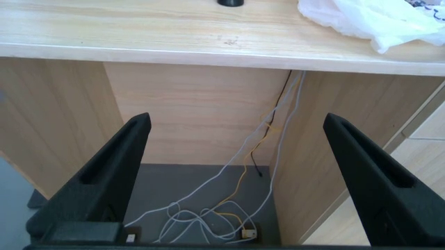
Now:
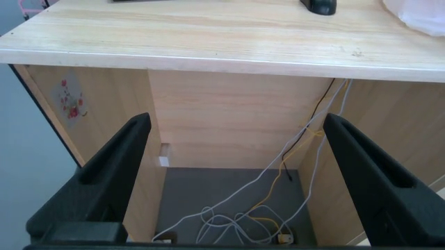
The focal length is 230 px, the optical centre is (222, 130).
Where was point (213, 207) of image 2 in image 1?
[178, 202]
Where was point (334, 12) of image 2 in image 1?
[241, 4]
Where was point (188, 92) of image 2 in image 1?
[146, 88]
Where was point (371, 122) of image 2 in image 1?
[318, 116]
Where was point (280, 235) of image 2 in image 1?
[244, 230]
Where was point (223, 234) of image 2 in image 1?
[187, 229]
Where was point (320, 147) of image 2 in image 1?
[280, 143]
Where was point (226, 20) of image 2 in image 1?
[118, 11]
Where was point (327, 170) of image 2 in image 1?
[288, 165]
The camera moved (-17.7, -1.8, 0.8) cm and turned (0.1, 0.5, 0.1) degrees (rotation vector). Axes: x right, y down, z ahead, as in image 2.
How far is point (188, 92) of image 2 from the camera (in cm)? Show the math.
Same point in image 1: (146, 88)
Lens distortion: small
With the camera's turn undone = (146, 88) rotated by (-0.1, -0.5, -0.1) degrees = (144, 88)
Shift in x = 144 - 188 = -44 px
Pixels from centre = 144 - 222 = -78 px
Depth = (focal length · move right - pixels from centre · move ahead) / shift = (230 · (-17.7) - (-78) · 0.8) / (-44) = (-4071 - (-62.4)) / (-44) = -4008.6 / (-44) = 91.1 cm
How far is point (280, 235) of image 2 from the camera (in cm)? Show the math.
Same point in image 1: (244, 230)
Lens distortion: small
With the camera's turn undone = (244, 230) rotated by (-0.1, -0.5, -0.1) degrees = (242, 230)
Shift in x = 242 - 280 = -38 px
Pixels from centre = 242 - 222 = 20 px
Depth = (focal length · move right - pixels from centre · move ahead) / shift = (230 · (-17.7) - 20 · 0.8) / (-38) = (-4071 - 16) / (-38) = -4087 / (-38) = 107.6 cm
